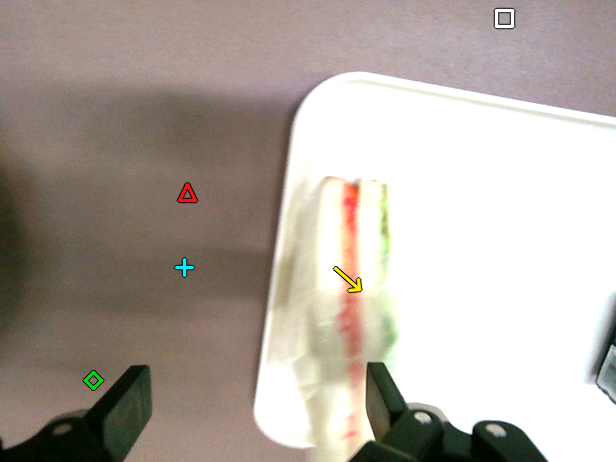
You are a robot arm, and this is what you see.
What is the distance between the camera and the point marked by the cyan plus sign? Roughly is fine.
10 in.
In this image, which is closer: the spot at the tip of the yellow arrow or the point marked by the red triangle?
The spot at the tip of the yellow arrow.
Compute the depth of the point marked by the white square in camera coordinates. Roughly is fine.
7 in.
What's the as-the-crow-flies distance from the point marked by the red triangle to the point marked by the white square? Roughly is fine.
8 in.
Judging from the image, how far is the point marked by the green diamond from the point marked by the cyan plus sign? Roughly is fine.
5 in.
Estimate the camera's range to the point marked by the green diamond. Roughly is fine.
11 in.
